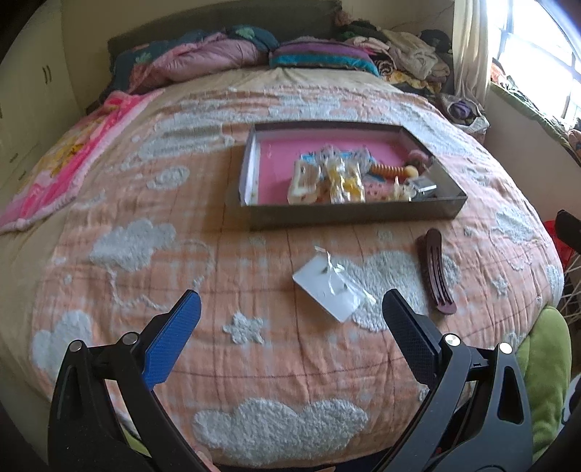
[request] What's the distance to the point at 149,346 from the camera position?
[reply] 2.4 inches
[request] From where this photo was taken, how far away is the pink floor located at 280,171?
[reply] 12.8 inches
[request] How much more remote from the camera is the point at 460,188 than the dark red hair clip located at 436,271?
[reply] 1.4 inches
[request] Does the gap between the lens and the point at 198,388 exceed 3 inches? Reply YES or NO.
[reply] YES
